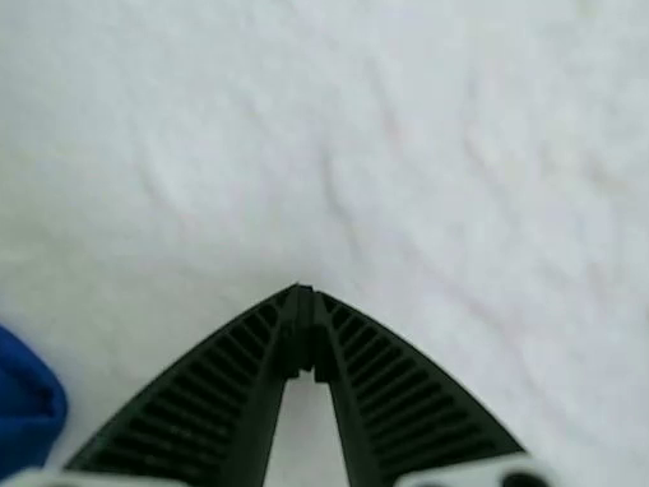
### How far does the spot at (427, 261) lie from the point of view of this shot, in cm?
12.2

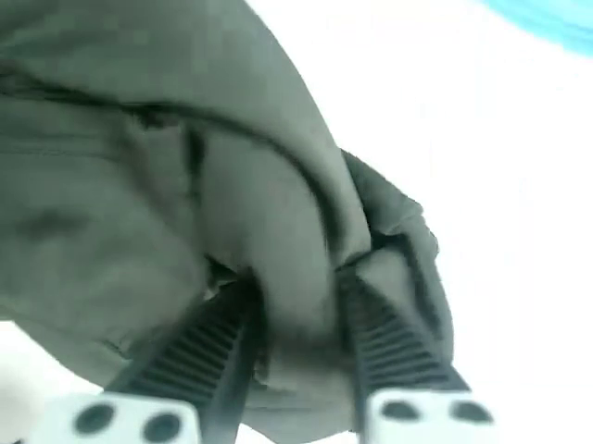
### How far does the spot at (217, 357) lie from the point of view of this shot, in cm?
9.2

